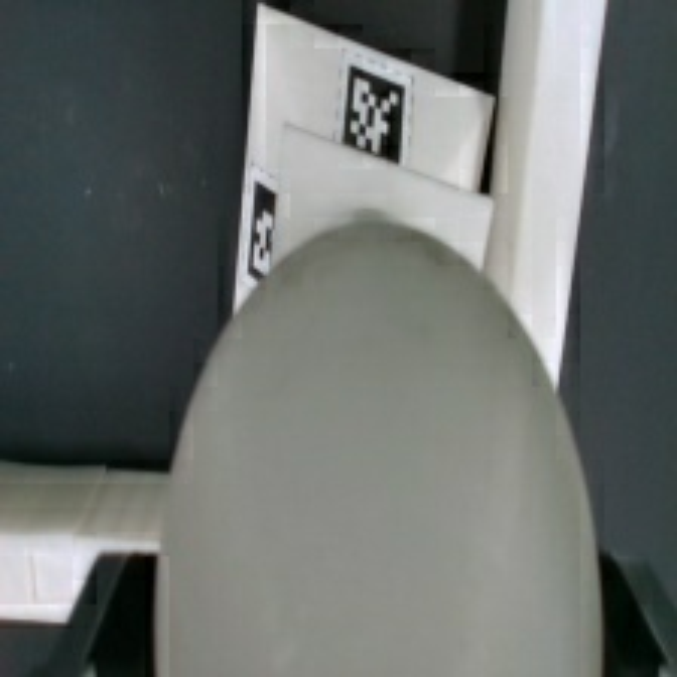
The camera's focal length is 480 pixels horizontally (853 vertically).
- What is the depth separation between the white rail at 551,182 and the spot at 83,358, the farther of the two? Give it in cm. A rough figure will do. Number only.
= 3
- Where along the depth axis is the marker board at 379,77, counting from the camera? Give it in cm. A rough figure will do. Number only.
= 17
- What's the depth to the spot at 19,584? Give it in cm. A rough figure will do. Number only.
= 17
